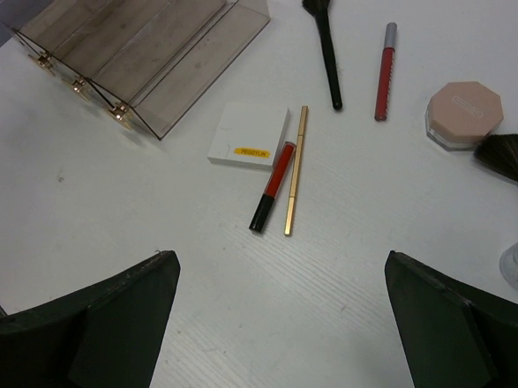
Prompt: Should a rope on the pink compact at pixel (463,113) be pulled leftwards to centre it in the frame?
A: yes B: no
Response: A

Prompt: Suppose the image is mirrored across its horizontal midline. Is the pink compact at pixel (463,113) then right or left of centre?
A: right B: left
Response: A

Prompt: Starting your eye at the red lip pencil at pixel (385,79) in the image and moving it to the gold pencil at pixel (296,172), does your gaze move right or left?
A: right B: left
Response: B

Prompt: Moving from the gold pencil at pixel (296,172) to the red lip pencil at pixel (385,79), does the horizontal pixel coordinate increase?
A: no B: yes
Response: B

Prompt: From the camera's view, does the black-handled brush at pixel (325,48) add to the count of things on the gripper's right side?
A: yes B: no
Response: A

